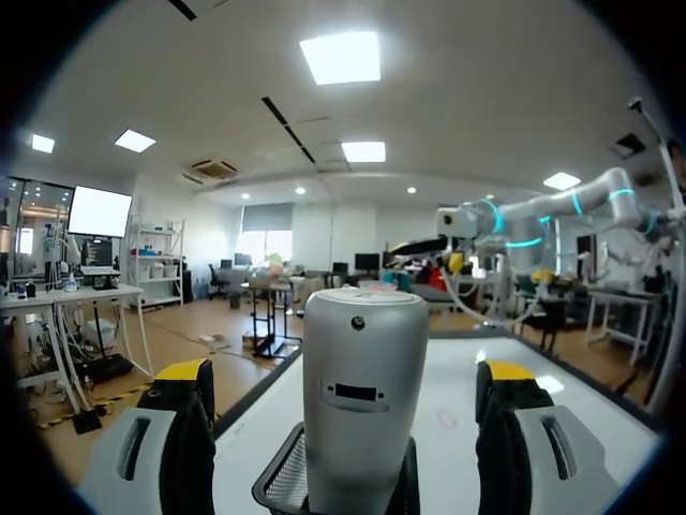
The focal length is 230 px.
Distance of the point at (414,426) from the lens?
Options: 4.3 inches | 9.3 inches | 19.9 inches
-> 9.3 inches
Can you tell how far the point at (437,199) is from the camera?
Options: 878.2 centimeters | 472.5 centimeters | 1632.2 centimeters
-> 472.5 centimeters
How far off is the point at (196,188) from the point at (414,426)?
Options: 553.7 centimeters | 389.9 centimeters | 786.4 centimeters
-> 553.7 centimeters
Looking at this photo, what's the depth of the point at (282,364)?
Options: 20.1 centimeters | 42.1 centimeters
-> 42.1 centimeters
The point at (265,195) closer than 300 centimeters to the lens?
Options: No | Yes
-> No
